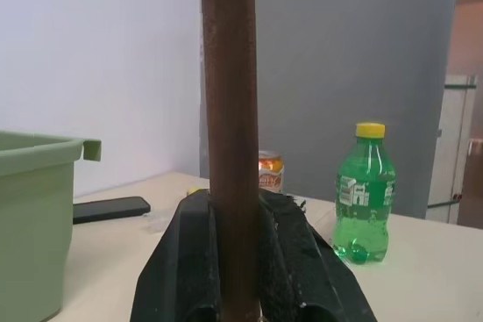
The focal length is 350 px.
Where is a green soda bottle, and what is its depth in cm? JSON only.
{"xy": [366, 172], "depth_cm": 37.3}
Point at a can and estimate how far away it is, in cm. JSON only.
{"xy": [271, 165], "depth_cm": 44.7}
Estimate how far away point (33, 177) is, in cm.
25.0
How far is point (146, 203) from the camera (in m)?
0.57
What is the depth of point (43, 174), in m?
0.26
